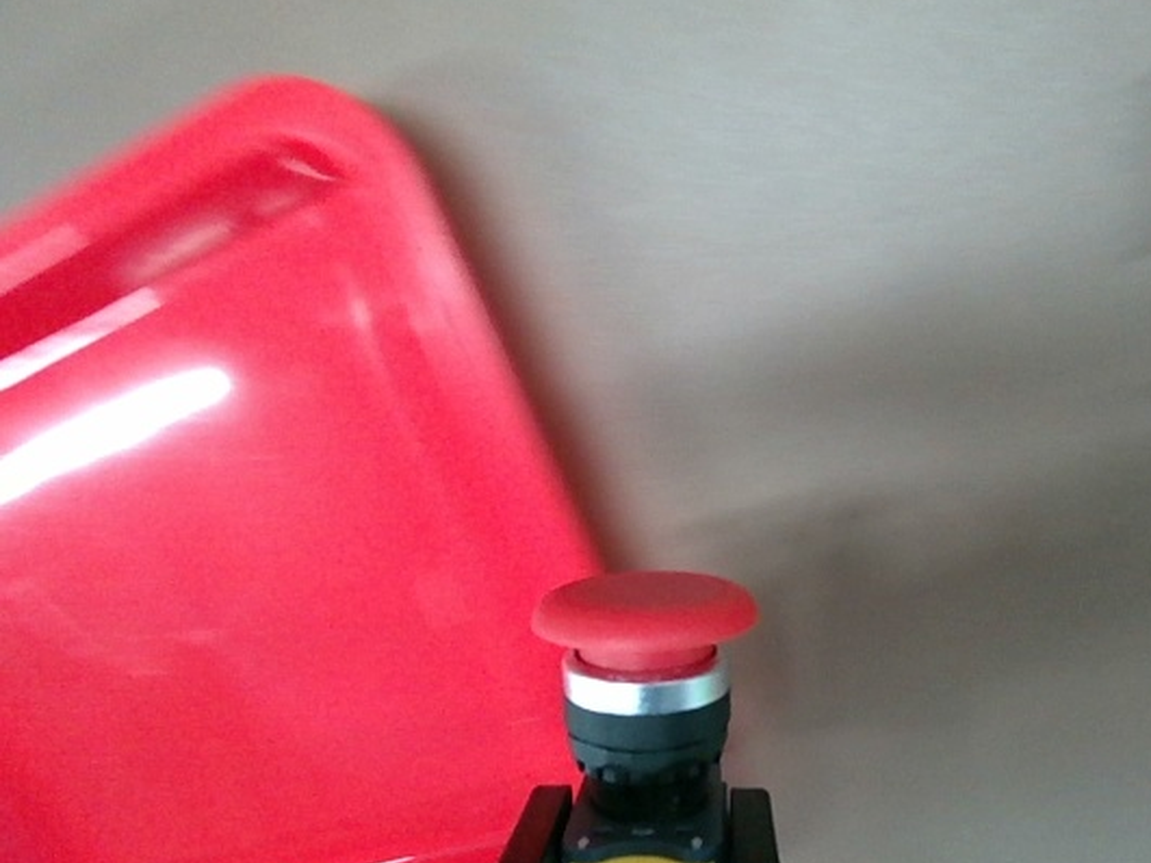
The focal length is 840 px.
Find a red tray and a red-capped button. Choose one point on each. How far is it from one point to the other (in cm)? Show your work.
Red tray: pixel (287, 510), depth ≈ 27.2 cm
Red-capped button: pixel (629, 619), depth ≈ 13.4 cm
Gap across the image ≈ 12.5 cm
Depth gap = 27.2 - 13.4 = 13.8 cm
Distance = √(gap across the image² + depth gap²) = √(12.5² + 13.8²) = 18.6 cm
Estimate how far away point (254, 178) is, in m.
0.224
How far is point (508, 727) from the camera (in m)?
0.285
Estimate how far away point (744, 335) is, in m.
0.230
